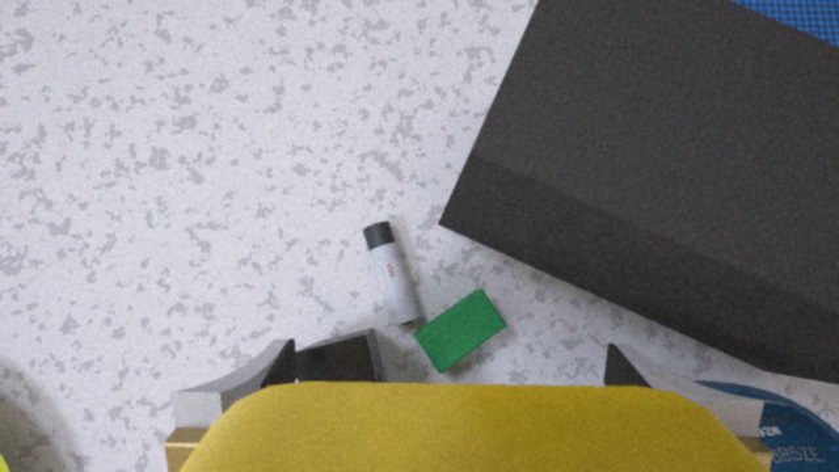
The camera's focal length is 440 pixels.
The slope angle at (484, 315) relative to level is 0°.
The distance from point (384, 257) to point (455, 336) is 5.0 cm.
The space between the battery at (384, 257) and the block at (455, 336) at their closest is 0.5 cm.
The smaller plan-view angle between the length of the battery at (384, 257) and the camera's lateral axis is 71°.
